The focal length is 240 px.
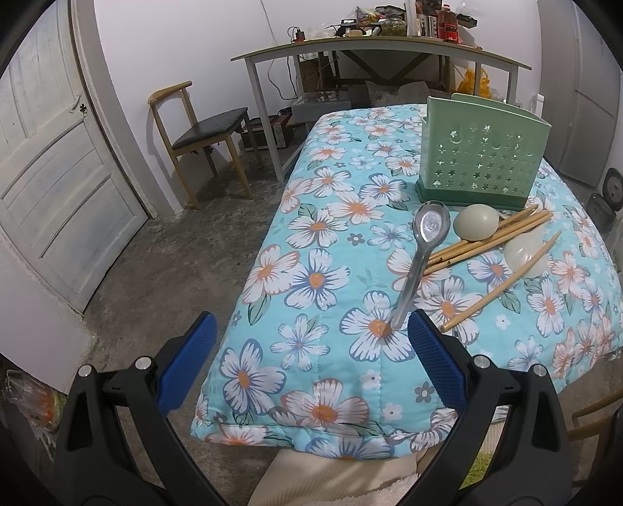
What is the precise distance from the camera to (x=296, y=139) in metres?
1.675

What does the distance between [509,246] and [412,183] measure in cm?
16.8

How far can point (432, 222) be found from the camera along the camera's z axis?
0.852 ft

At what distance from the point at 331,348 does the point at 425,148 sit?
0.829 ft

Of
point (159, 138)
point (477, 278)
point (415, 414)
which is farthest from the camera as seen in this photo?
point (159, 138)

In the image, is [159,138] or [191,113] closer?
[159,138]

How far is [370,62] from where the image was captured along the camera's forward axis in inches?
53.31

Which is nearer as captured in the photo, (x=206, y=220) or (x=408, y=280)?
(x=408, y=280)

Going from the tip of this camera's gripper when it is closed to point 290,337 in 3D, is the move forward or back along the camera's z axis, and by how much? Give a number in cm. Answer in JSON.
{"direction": "forward", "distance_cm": 6.6}

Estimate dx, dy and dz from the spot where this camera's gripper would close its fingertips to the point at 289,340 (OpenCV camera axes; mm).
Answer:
(-20, 45, 64)

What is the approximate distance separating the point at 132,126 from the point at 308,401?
1.331m

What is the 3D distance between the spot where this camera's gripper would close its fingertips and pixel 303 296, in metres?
0.092

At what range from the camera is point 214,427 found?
0.176m

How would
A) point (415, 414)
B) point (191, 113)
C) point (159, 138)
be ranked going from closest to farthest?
point (415, 414), point (159, 138), point (191, 113)

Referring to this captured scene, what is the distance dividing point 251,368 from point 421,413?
5.88 inches

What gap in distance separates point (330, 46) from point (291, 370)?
99.4 centimetres

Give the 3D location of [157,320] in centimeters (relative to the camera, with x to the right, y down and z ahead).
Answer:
(-63.4, 29.7, 79.5)

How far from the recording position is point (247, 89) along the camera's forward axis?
5.070 feet

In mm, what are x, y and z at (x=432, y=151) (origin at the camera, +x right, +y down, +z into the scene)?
(140, -112, 239)

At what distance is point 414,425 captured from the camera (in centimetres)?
13.9

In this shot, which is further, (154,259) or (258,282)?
(154,259)

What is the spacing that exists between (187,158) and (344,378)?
4.822ft

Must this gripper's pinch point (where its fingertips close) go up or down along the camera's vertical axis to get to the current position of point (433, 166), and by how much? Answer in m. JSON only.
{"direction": "up", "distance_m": 0.133}

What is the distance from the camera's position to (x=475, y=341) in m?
0.160

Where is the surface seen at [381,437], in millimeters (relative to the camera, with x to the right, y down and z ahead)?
(56, 154, 142)

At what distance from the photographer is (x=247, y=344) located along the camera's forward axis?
199 mm

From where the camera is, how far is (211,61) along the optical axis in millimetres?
1127
